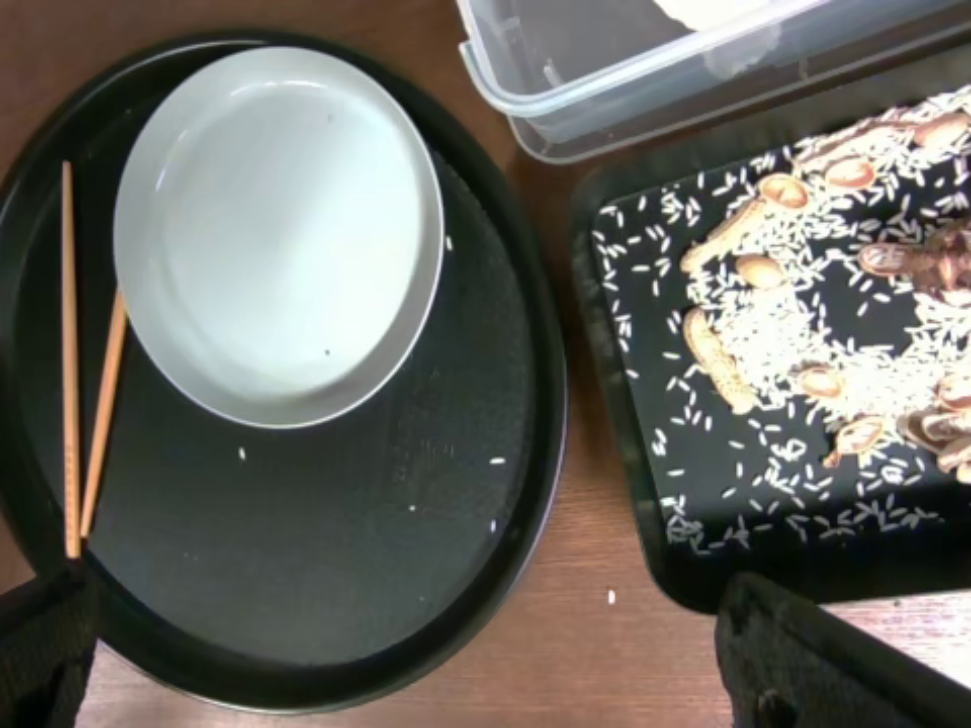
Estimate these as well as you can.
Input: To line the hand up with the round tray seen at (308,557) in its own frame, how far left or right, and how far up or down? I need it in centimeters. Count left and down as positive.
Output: (5.3, 17.5)
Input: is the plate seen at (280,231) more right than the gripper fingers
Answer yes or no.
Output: no
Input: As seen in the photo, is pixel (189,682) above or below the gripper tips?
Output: below
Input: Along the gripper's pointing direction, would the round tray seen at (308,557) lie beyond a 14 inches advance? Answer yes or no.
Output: no
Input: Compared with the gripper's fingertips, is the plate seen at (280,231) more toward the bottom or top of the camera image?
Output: top
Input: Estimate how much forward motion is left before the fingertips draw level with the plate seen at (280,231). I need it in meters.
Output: 0.271
